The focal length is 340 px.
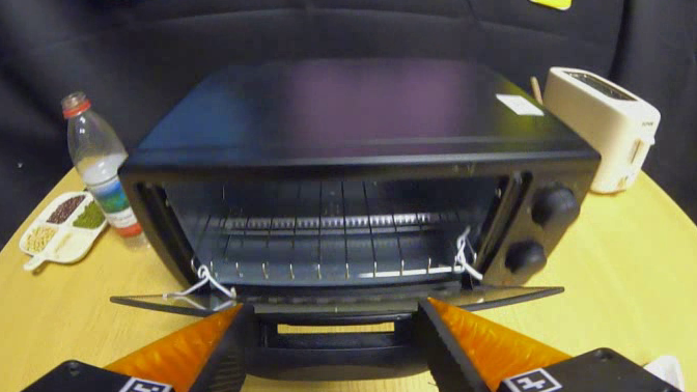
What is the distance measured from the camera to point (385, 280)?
304 millimetres

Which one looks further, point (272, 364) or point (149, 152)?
point (149, 152)

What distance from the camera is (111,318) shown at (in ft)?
0.91

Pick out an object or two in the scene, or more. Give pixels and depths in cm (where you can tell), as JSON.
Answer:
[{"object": "plastic bottle", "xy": [100, 167], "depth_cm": 27.9}, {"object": "white pop-up toaster", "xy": [603, 126], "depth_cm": 39.6}, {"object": "wooden table", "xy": [639, 281]}, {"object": "handle", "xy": [336, 343]}, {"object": "black toaster oven", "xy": [349, 188]}, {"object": "wire rack", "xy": [328, 245]}]

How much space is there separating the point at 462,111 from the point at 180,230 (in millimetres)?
245

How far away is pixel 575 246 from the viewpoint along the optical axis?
0.35 m

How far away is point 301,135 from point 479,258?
0.19 metres

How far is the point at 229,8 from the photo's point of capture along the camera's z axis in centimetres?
47.3

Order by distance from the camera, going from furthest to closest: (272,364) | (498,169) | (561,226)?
(561,226)
(498,169)
(272,364)

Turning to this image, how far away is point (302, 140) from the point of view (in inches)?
8.07

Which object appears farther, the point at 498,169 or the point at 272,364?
the point at 498,169

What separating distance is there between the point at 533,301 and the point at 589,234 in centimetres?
15.5

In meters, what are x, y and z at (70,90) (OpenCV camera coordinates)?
(-0.573, -0.234, 0.490)

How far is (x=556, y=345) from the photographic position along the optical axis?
25.4cm

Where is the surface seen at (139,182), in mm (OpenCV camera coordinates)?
(-136, -8, 191)

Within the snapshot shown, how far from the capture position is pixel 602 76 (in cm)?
70.3

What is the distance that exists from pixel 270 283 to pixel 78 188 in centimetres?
43.1

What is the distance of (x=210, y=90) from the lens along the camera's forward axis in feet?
0.93
